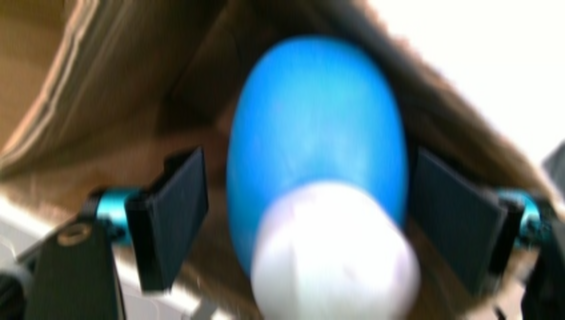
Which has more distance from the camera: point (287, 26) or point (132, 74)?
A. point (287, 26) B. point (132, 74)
A.
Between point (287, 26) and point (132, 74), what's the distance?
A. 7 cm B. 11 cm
B.
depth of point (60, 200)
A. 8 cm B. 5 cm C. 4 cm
A.
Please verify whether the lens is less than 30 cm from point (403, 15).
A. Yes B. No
A.
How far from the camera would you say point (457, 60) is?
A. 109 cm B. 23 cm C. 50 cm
B.
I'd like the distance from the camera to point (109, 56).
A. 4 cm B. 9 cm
B.
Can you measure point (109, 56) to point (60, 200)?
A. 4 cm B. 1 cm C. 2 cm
A.
